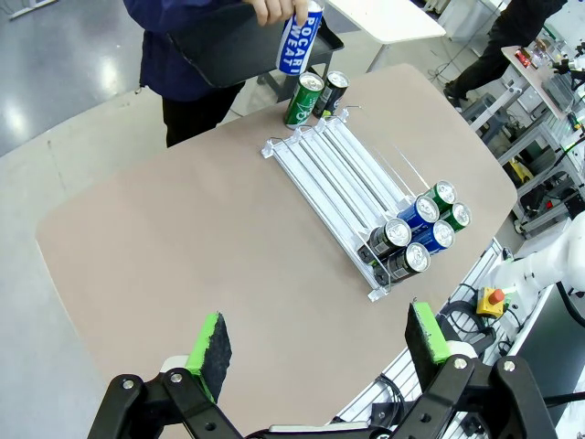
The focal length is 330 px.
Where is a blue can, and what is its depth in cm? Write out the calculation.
Position in the image: (421, 214)
Endpoints: (412, 205), (430, 225)
Size in the image = sqrt((430 - 412)**2 + (225 - 205)**2) = 27 px
Actual size ~ 4.8 cm
Distance from the camera = focal length * actual size / size in the image = 330 * 4.8 / 27 = 58.7 cm
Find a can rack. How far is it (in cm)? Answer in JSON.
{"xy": [350, 191], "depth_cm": 69.6}
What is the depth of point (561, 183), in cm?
186.4
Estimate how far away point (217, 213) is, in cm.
59.7
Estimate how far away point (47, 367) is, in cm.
101.9
